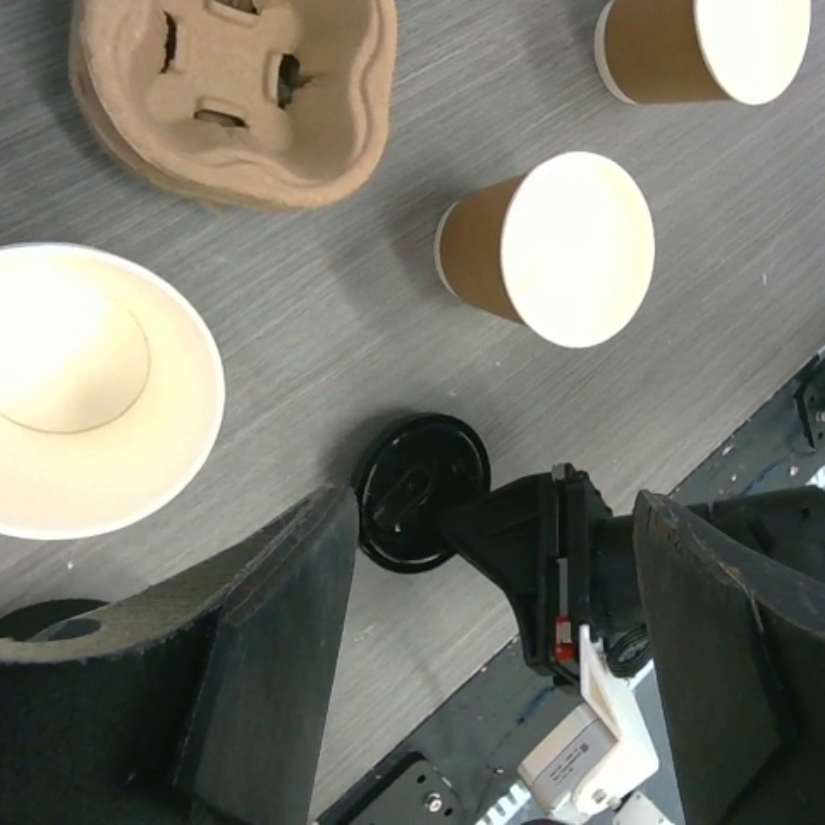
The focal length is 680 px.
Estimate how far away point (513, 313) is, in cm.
30.7
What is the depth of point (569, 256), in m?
0.309
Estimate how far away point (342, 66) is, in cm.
26.3
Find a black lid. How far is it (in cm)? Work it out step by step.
Pixel: (428, 464)
Edge pixels: (376, 560), (458, 419)
Apparent size = √((458 − 376)² + (560 − 419)²) = 163 px
Physical size ≈ 8.9 cm
Distance = focal length × physical size / apparent size = 680 × 8.9 / 163 = 37.1 cm
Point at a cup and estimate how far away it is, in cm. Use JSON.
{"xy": [547, 250], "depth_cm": 30.1}
